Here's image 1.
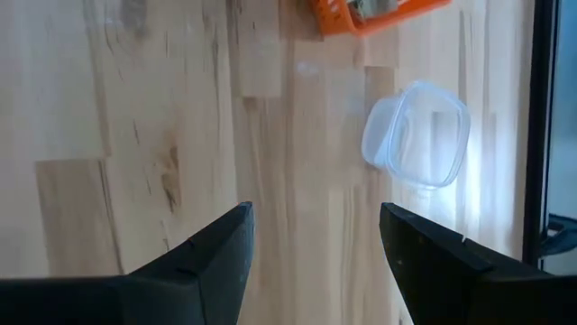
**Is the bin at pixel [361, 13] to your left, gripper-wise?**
no

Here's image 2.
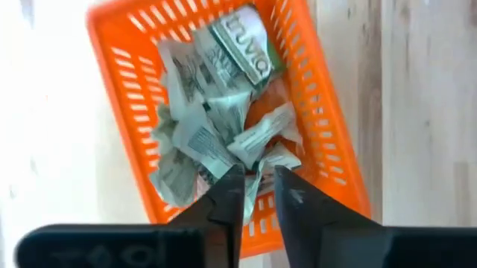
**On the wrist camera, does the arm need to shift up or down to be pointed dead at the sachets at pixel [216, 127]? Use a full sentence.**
In the camera picture, the vertical way to aim at the sachets at pixel [216, 127] is up.

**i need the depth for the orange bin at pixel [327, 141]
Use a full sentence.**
From the viewpoint of this photo, the orange bin at pixel [327, 141] is 133 millimetres away.

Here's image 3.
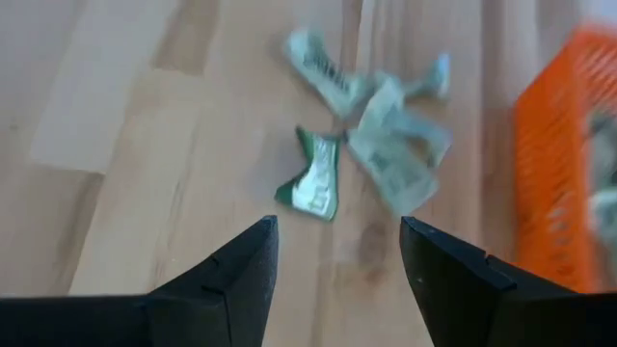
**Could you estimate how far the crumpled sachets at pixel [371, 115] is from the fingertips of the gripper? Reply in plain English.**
Distance from the fingertips to the crumpled sachets at pixel [371, 115]: 112 millimetres.

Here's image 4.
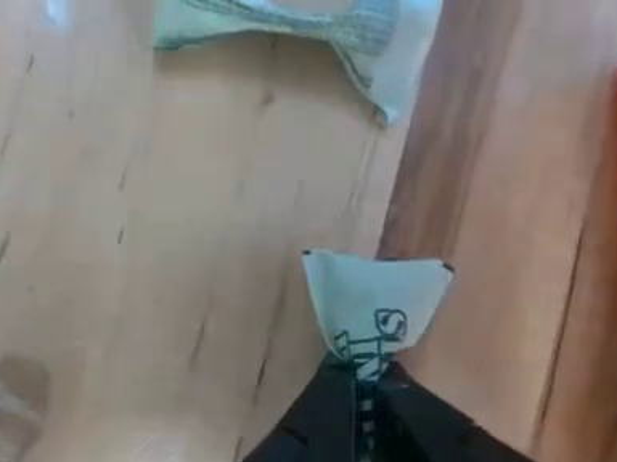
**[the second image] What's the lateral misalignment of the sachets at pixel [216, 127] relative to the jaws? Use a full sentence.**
The off-center distance of the sachets at pixel [216, 127] from the gripper centerline is 24 millimetres left.

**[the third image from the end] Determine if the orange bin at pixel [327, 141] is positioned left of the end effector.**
no

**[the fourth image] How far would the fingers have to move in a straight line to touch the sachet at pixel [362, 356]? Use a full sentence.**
From the fingertips, the distance to the sachet at pixel [362, 356] comes to 10 millimetres.

